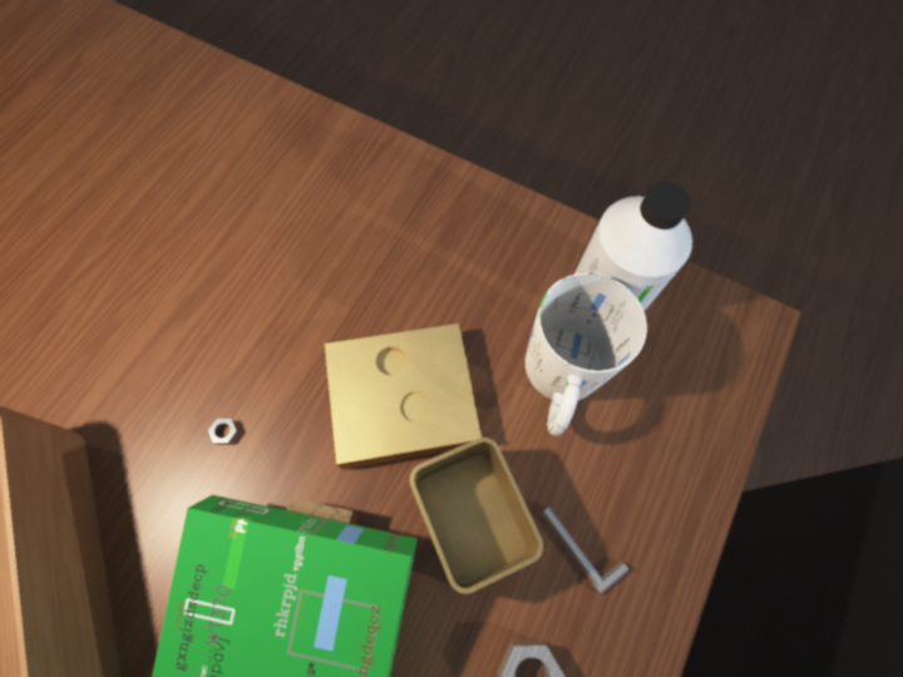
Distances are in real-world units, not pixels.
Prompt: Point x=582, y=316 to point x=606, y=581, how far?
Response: 205 mm

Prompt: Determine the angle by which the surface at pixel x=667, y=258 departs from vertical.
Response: 37°

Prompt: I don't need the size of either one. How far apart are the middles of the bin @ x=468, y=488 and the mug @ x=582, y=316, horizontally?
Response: 151 mm

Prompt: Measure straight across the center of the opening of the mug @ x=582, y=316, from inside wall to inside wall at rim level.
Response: 74 mm

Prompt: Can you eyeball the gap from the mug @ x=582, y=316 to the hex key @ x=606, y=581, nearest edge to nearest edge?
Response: 59 mm

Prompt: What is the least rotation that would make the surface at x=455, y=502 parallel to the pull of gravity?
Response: 90°

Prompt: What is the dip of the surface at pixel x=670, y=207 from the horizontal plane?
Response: 0°

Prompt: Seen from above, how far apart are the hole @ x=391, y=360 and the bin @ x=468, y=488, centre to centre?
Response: 136 mm

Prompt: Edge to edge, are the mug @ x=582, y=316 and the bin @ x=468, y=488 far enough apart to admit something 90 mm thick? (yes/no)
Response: no

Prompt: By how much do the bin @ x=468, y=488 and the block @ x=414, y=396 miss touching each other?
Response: 4 mm

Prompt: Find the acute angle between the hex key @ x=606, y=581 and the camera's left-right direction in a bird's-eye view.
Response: 55°

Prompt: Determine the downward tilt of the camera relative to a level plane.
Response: 69°

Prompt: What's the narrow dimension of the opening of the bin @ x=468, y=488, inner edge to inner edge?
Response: 61 mm

